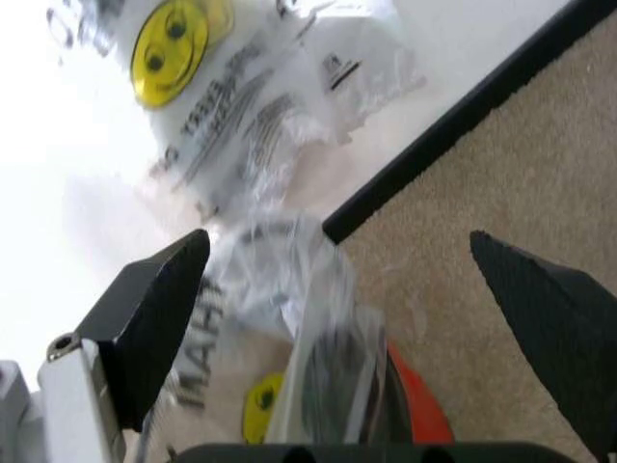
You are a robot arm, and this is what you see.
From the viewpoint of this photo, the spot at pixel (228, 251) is 0.305 meters away.
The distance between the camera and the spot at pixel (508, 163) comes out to 0.448 meters.
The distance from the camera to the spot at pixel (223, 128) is 0.398 meters.
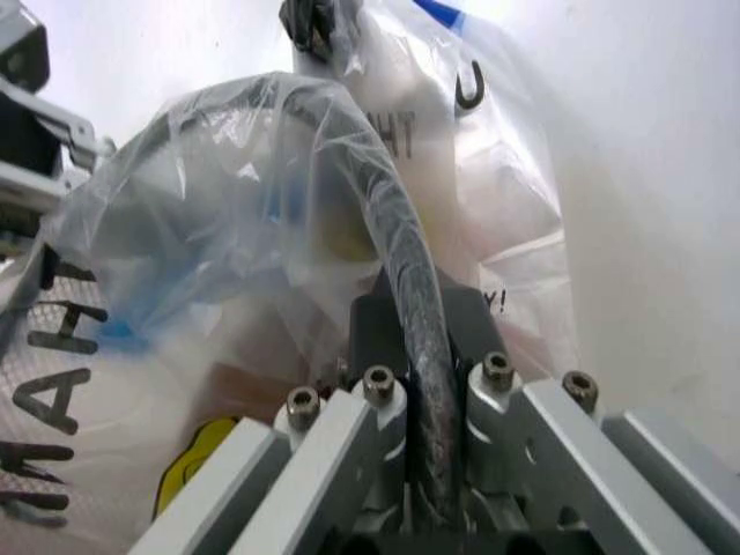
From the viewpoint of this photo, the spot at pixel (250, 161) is 0.138 meters away.
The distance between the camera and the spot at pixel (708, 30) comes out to 0.324 meters.
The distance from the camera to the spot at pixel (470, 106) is 0.300 meters.
